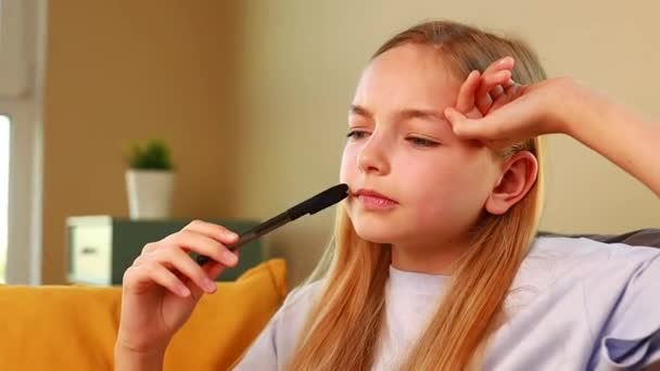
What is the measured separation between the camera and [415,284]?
3.63 ft

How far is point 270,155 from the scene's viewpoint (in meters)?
2.66

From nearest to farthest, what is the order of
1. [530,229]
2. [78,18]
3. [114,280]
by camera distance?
[530,229] → [114,280] → [78,18]

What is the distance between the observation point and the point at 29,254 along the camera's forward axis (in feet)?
9.26

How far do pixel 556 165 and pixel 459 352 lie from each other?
693mm

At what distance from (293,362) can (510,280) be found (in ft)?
1.03

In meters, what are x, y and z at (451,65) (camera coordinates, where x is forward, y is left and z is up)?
(1.03, -0.14, 0.14)

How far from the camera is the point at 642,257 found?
937 millimetres

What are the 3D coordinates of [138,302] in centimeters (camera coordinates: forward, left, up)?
(106, 22, -14)

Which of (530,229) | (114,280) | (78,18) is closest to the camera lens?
(530,229)

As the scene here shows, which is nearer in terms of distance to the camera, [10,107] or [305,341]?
[305,341]

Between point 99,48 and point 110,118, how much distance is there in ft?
0.73

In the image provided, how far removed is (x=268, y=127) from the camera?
106 inches

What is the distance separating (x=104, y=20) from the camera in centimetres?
284

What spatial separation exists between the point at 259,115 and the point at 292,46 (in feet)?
0.99

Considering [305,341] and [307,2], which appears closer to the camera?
[305,341]

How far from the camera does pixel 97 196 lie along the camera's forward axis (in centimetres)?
281

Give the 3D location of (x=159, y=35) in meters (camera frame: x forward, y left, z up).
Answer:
(2.93, 0.55, 0.49)

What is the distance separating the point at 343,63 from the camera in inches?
89.6

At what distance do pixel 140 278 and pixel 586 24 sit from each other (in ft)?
2.93

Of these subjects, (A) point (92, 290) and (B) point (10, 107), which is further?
(B) point (10, 107)

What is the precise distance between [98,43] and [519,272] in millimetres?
2100

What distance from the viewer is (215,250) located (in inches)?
38.1
